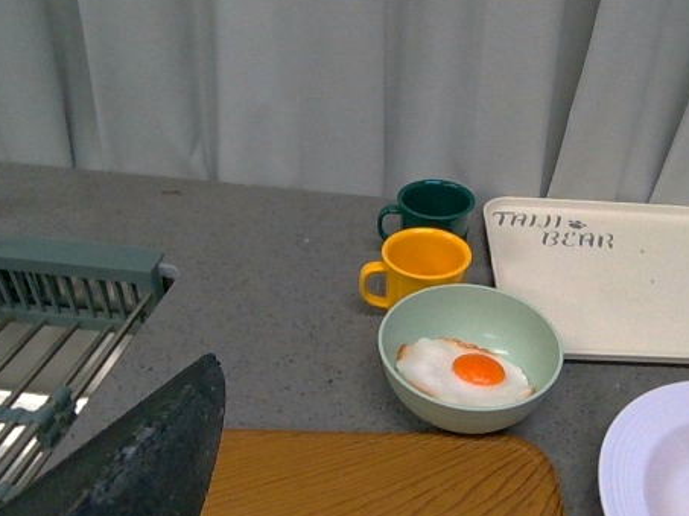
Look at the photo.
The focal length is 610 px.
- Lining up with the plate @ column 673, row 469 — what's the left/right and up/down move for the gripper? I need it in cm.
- right by 16.5 cm, down by 26.0 cm
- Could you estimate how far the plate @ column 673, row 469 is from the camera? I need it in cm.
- about 41.3 cm
